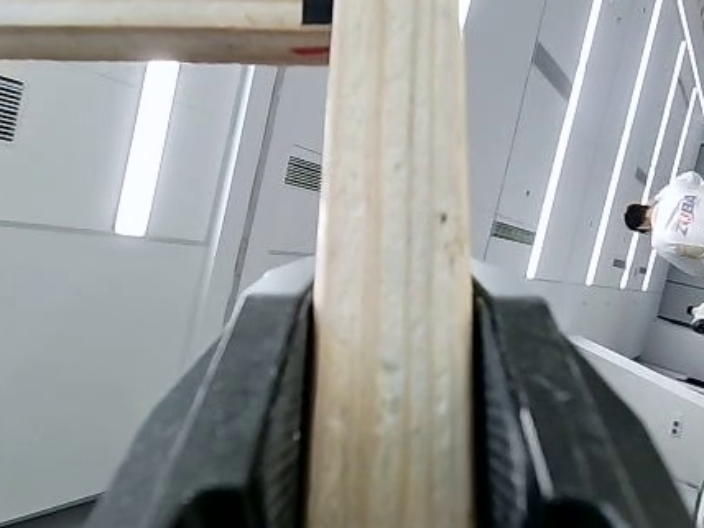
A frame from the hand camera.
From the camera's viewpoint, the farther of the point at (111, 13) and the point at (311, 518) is the point at (111, 13).
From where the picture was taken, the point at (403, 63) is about 0.082 m away.
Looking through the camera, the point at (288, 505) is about 0.064 m away.
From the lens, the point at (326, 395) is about 0.069 m away.
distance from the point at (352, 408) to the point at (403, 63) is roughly 0.056 m
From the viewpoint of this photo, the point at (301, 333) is 0.072 m away.
